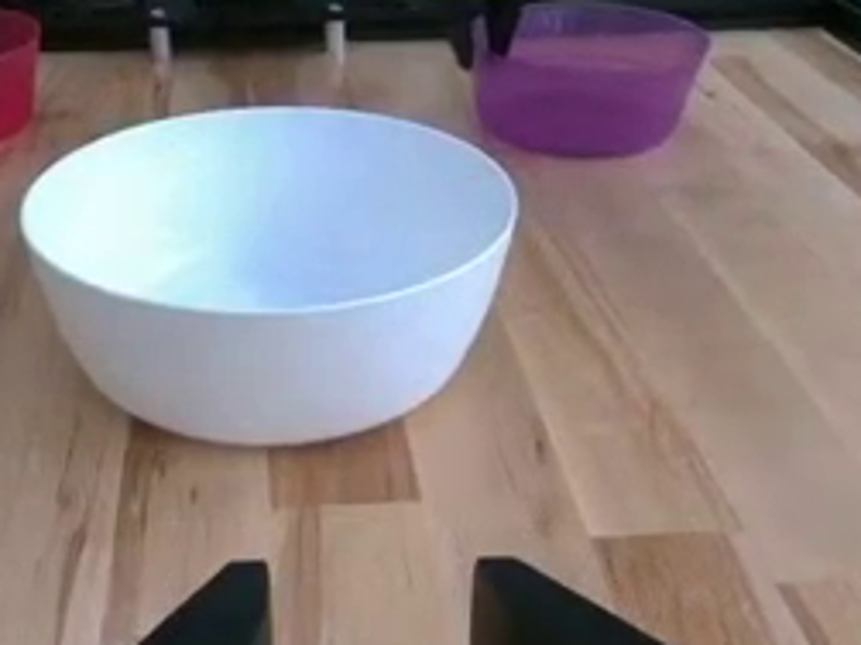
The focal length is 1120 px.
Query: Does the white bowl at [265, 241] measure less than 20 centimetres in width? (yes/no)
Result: Yes.
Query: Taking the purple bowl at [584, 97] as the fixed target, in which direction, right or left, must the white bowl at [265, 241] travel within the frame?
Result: Right.
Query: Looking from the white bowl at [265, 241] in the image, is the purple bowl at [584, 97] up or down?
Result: Up.
